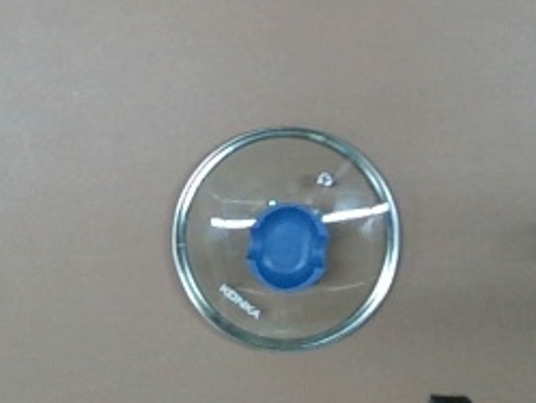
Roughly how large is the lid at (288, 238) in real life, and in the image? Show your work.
Actual size ≈ 17.4 cm
Endpoints: (173, 238), (399, 238)
Size in the image = 399 - 173 = 226 px
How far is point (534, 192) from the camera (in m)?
0.644
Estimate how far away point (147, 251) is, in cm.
64.7
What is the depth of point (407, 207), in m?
0.645
